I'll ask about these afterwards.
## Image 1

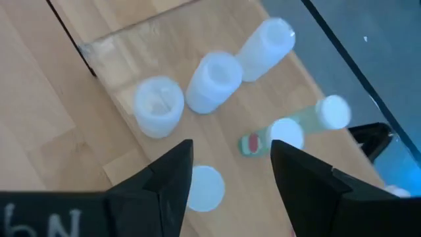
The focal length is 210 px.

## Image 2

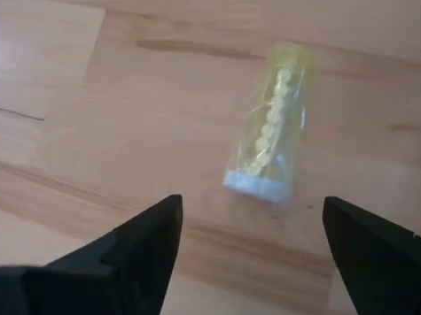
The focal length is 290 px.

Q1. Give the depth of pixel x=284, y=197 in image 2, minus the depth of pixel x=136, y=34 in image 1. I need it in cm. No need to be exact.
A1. -8 centimeters

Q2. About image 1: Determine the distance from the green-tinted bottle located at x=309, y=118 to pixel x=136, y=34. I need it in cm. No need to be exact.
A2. about 18 centimeters

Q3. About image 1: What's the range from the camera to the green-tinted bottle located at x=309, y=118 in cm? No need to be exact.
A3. about 18 centimeters

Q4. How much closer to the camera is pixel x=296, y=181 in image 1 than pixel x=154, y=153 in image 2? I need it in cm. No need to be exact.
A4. 6 centimeters

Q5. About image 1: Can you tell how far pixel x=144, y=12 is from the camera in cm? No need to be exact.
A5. about 26 centimeters

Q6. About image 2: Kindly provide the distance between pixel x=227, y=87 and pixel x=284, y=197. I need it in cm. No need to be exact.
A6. about 6 centimeters

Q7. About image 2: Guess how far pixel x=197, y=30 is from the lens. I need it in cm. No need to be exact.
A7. about 14 centimeters

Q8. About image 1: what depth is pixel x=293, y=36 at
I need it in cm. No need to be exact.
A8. about 17 centimeters

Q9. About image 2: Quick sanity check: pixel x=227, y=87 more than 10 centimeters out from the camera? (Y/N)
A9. Y

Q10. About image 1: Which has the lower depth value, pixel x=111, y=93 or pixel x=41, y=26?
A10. pixel x=111, y=93

